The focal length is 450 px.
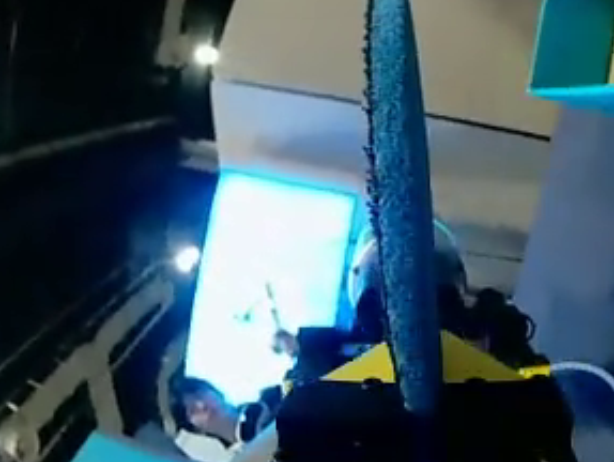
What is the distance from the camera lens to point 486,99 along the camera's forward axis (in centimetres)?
168.0

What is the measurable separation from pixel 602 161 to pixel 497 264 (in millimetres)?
1746

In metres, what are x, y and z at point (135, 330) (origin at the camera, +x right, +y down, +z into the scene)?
(-2.416, 1.395, 5.844)

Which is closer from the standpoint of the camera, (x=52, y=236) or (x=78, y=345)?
(x=52, y=236)

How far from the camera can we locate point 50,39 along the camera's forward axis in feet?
11.22

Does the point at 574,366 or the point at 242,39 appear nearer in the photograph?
the point at 574,366

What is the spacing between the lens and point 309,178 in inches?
83.27

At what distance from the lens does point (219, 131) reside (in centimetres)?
204.2

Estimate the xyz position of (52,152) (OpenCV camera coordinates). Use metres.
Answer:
(-2.623, -0.653, 3.989)

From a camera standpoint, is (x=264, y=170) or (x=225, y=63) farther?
(x=264, y=170)

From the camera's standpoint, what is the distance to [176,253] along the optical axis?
5.96 metres

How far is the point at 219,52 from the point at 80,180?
133.13 inches

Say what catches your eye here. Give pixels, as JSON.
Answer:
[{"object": "insole", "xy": [401, 180]}]

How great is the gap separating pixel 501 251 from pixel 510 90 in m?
0.89

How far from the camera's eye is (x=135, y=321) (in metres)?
5.82

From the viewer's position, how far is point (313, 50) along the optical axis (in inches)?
69.69

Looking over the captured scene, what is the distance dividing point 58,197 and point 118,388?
8.661ft

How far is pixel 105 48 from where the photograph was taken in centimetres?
411.7
